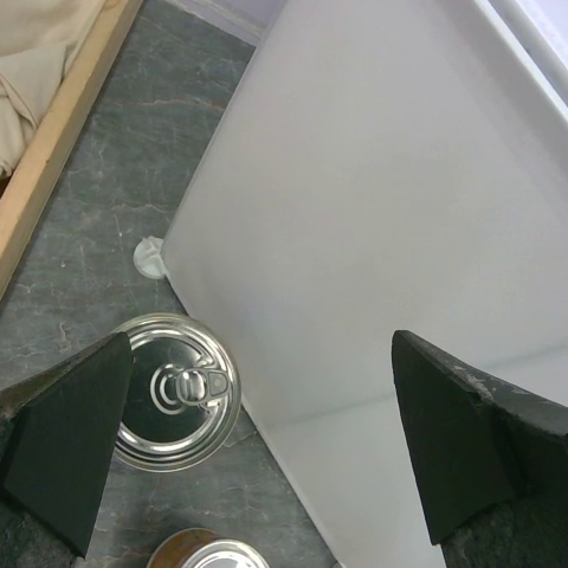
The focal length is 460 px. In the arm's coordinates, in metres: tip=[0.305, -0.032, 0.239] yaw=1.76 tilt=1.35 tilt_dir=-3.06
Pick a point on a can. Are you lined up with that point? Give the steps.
Can: pixel (181, 411)
Going straight down, the gripper lands at: (168, 408)
Offset right in the picture: about 0.007 m
Offset up in the picture: about -0.001 m
Picture right, in the arm's axes = (cos(yaw), sin(yaw)) = (cos(1.76), sin(1.76)) = (-0.188, 0.982)
Picture up, in the arm's axes = (-sin(yaw), cos(yaw)) = (-0.982, -0.188)
Move = offset right * picture right + offset up * picture up = 0.007 * (-0.188, 0.982) + (-0.001) * (-0.982, -0.188) = (0.000, 0.007) m
Goal = tip + move = (0.305, -0.032) + (0.000, 0.007) = (0.305, -0.025) m
Distance to move = sqrt(0.000^2 + 0.007^2) = 0.007 m
Lined up (within 0.02 m)? 0.007 < 0.02, so yes
